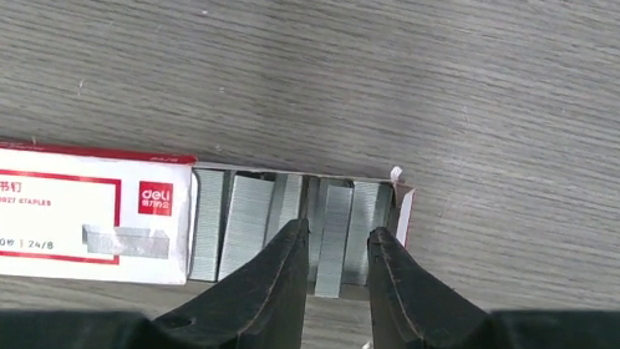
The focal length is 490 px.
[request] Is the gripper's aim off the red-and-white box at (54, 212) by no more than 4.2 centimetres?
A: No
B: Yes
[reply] A
